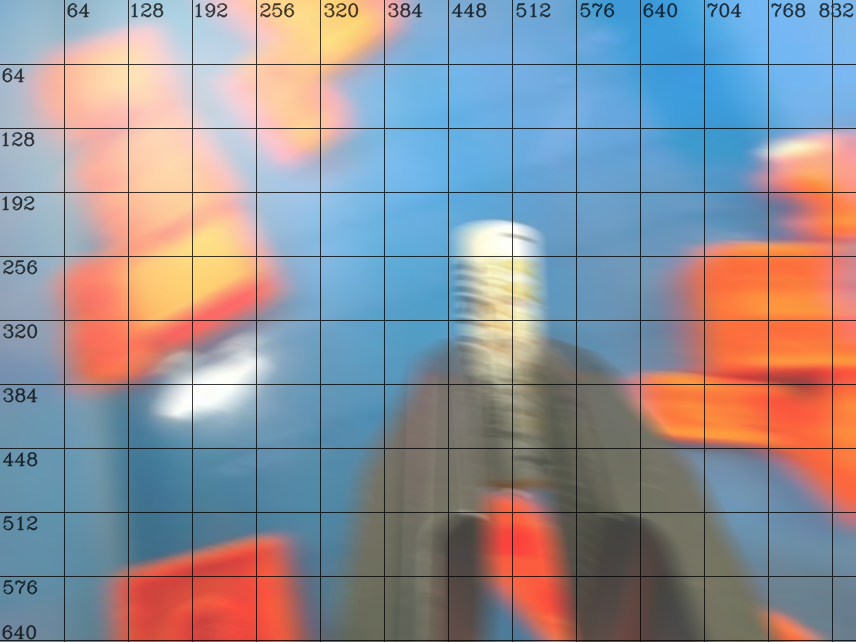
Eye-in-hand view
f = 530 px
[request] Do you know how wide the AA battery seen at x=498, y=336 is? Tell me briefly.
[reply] My estimate is 11mm.
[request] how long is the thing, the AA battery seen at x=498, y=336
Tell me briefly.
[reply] 47mm, roughly.
